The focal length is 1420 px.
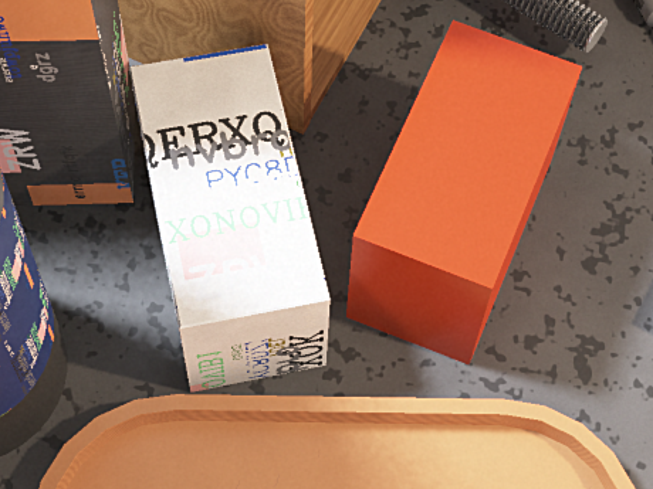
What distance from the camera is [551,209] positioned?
0.670 meters

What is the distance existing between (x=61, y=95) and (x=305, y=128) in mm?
142

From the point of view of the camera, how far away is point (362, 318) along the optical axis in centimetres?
63.6

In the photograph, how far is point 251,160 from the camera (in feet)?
1.948

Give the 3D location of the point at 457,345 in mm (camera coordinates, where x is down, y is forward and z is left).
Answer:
(44, 619, -58)

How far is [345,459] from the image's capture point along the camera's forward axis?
1.998 feet

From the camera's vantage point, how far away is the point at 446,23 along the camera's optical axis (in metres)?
0.716

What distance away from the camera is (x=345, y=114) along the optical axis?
690mm

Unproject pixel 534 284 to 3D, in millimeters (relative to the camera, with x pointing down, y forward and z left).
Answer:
(18, 652, -96)

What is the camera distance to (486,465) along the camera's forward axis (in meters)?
0.609

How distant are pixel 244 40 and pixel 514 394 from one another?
7.83 inches

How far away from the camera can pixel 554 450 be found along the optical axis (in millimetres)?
613

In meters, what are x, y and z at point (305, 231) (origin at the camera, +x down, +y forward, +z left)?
(-0.005, 0.580, 0.008)

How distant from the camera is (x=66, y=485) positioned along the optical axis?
0.599 m
